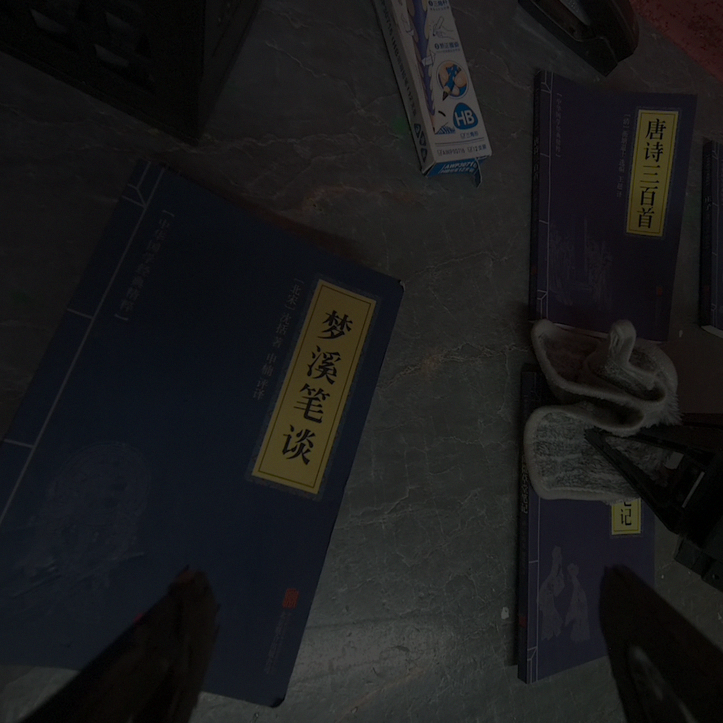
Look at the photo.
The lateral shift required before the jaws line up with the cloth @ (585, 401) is 11.8 centimeters to the right.
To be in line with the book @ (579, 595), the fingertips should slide 12.2 centimeters to the right.
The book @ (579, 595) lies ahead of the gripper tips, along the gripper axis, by 12.3 centimeters.
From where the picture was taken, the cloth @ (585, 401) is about 27.0 centimeters away.
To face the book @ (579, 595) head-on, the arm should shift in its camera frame down.
